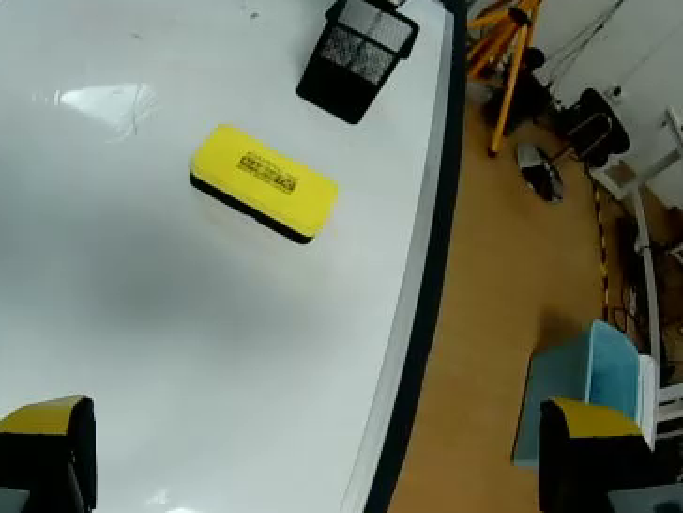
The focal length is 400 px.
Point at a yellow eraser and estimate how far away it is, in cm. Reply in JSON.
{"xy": [239, 170], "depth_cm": 29.1}
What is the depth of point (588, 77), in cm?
205.1
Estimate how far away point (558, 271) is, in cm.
158.2
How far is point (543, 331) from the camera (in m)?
1.395
